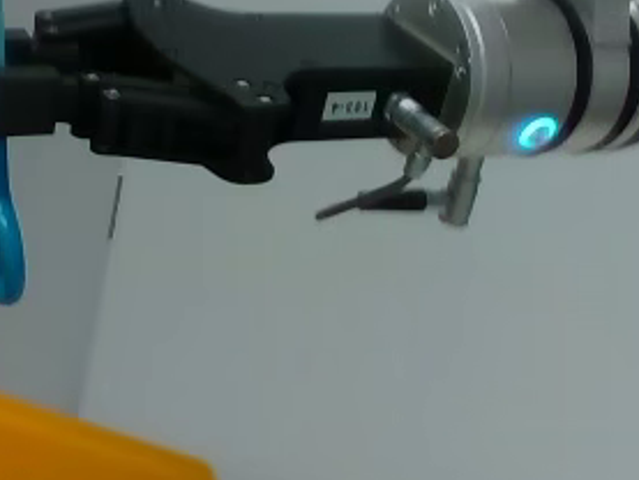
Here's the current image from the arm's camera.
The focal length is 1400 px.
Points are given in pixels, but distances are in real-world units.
How much distance lies between point (81,455) and point (155,250), point to point?
Answer:
0.377 m
How far is point (81,455) from me, looking through this camera?
Answer:
0.578 m
Give me the range from the camera to point (155,250).
Answer:
0.947 m
Estimate depth: point (194,375).
Answer:
0.942 m
Depth estimate for point (490,285), please.
Answer:
0.895 m
How far does the camera sit from point (596,381)?
Answer:
0.883 m
Point (17,199) is how far from the camera?
Answer:
0.815 m
how far apart point (510,28) and point (194,375)
Answer:
0.519 m
